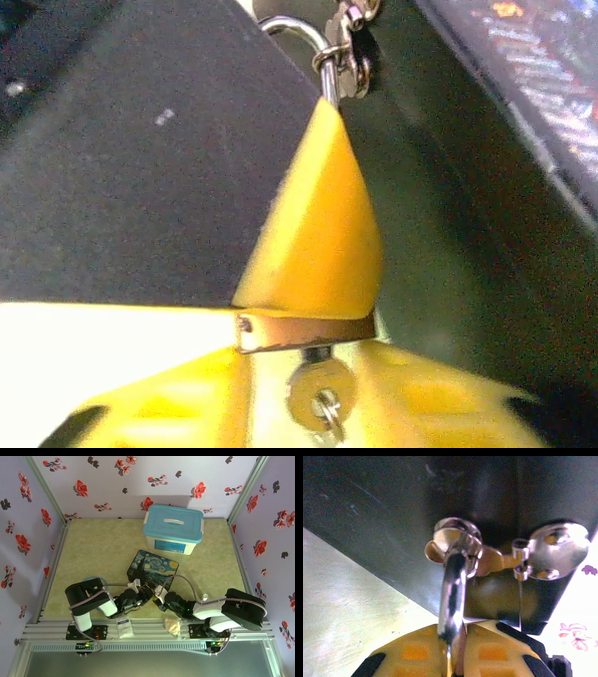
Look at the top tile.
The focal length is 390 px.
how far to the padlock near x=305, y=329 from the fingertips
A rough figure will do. About 2 cm
